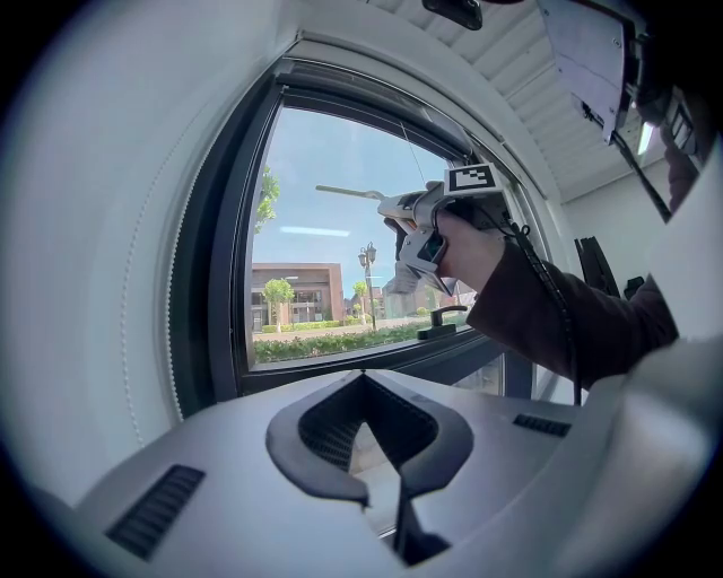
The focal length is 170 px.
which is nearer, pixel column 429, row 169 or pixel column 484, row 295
Pixel column 484, row 295.

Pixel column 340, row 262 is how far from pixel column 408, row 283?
About 7.5 in.

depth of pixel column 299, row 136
About 15.5 in.

